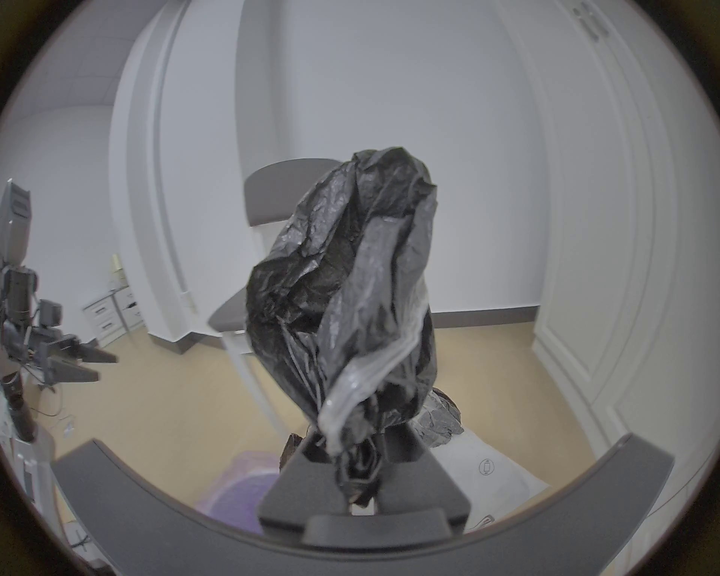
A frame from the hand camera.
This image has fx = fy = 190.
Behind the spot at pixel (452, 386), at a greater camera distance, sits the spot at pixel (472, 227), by 14.0 cm.
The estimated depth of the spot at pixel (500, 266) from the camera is 75.4 cm.
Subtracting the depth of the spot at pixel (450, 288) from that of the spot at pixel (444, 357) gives -11.8 cm.
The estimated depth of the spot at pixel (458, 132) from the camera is 59.6 cm.
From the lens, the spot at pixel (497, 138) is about 56.3 cm away.
